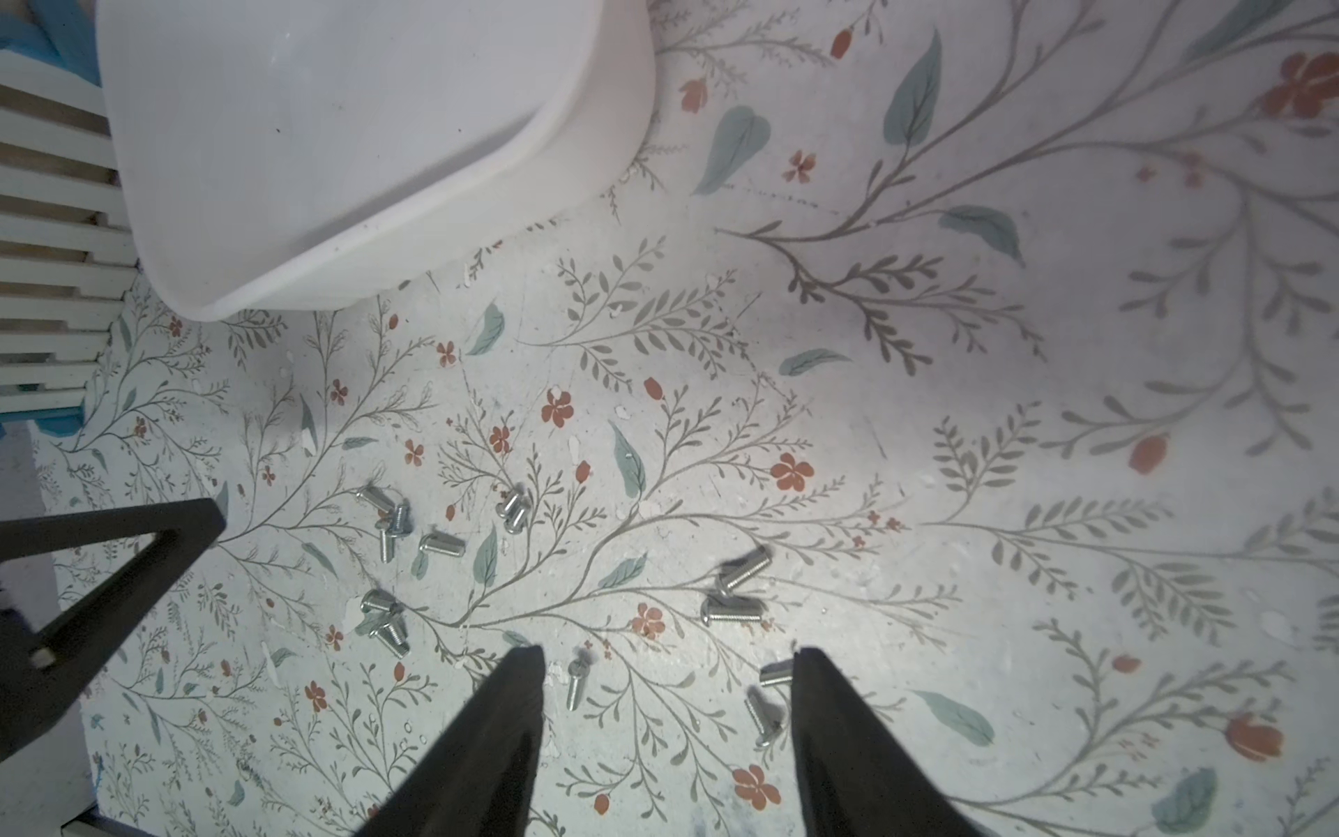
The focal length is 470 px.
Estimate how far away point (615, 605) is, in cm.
21.1
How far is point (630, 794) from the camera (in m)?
0.217
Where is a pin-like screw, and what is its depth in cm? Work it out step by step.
Location: (741, 608)
Edge pixels: (701, 612), (764, 612)
Apparent span = 764 - 701 = 63 px
Real span: about 2.5 cm
Depth = focal length * real span / apparent span = 470 * 2.5 / 63 = 18.7 cm
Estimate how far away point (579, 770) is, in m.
0.227
